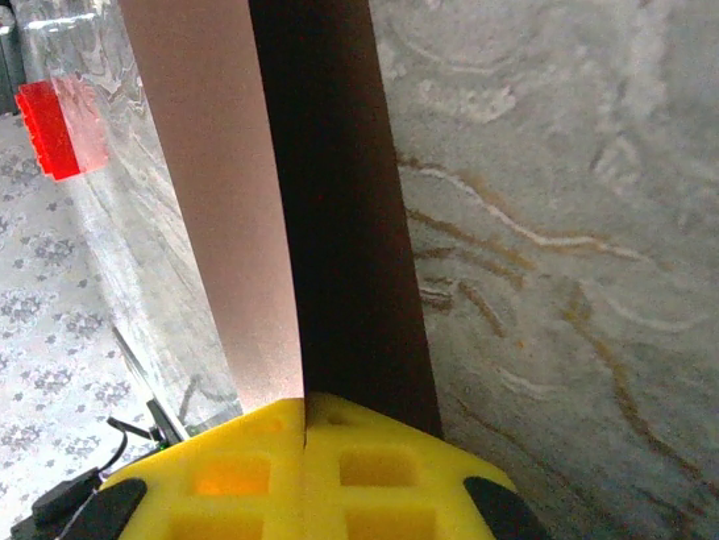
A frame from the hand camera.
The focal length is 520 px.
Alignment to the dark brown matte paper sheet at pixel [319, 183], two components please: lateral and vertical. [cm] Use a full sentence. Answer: Aligning the claw with the dark brown matte paper sheet in the gripper's frame takes 0.2 centimetres right and 4.1 centimetres up.
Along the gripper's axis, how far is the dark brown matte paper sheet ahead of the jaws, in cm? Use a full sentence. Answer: Counting only the direction the gripper points, the dark brown matte paper sheet is ahead of the jaw tips by 1.4 centimetres.
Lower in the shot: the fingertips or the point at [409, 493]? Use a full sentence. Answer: The point at [409, 493] is lower in the shot.
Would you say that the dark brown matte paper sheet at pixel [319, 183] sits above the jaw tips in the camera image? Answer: Yes.
